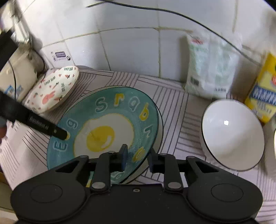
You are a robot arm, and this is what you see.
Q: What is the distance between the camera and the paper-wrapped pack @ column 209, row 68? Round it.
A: I'd say 19 cm.
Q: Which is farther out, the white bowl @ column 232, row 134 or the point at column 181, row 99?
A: The point at column 181, row 99, I'd say.
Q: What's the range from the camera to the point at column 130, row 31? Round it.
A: Its depth is about 24 cm.
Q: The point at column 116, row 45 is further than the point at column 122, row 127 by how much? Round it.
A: The gap is 8 cm.
